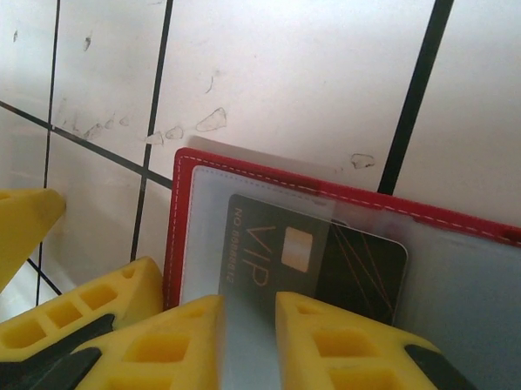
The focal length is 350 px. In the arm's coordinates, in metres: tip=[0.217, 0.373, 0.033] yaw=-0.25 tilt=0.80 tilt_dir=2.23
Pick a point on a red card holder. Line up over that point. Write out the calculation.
Red card holder: at (192, 200)
Spot straight below the gripper: (274, 299)
Offset right in the image ≈ -0.033 m
Offset up in the image ≈ 0.030 m
Image right, in the arm's axes = (cos(yaw), sin(yaw)) = (cos(-0.25), sin(-0.25)) = (0.969, -0.247)
Image up, in the arm's axes = (-sin(yaw), cos(yaw)) = (0.247, 0.969)
Move = offset right · image right + offset up · image up = -0.033 · (0.969, -0.247) + 0.030 · (0.247, 0.969) = (-0.025, 0.037) m
Target = tip + move = (0.217, 0.373) + (-0.025, 0.037) = (0.192, 0.410) m
Length of the move = √((-0.025)² + 0.037²) = 0.045 m
Lined up before moving (within 0.02 m)? 0.045 ≥ 0.02, so no
